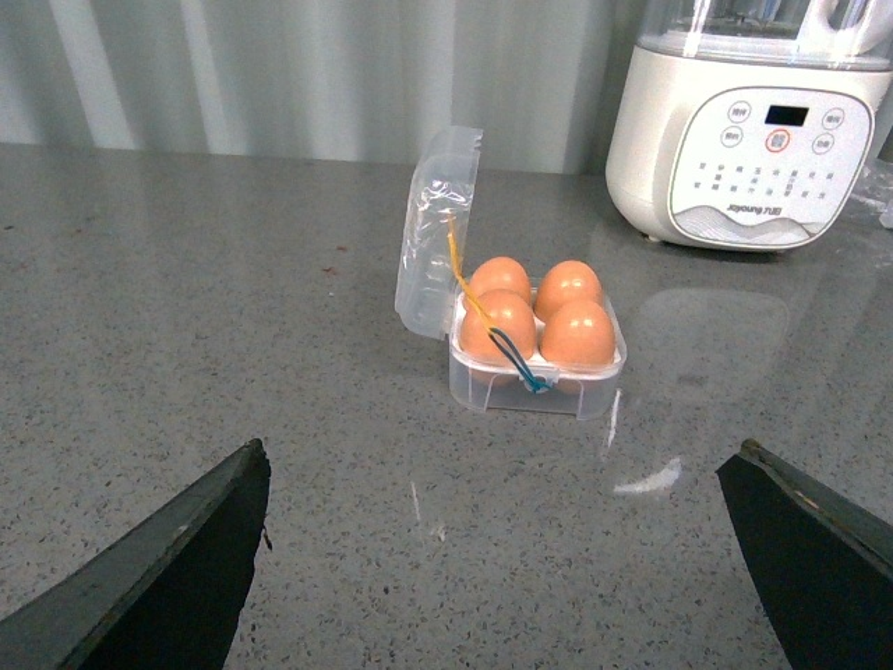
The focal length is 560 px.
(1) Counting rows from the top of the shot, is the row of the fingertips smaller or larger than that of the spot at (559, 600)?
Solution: Smaller.
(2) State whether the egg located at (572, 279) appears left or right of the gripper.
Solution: Right.
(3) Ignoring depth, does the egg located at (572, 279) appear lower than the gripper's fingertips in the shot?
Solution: No.
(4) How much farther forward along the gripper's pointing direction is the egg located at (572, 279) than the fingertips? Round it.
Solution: 9 inches.
